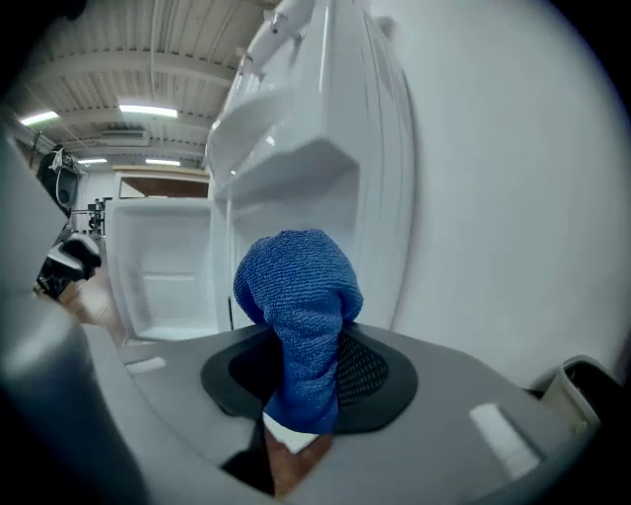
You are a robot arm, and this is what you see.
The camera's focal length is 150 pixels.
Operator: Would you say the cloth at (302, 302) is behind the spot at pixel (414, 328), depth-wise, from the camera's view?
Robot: no
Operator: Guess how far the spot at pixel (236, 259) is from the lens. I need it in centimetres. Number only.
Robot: 28.8
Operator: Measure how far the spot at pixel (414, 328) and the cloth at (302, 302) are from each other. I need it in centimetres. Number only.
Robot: 32.6
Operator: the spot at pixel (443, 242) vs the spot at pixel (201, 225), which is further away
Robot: spot at pixel (201, 225)
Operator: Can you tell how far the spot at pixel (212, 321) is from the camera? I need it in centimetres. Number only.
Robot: 31.7
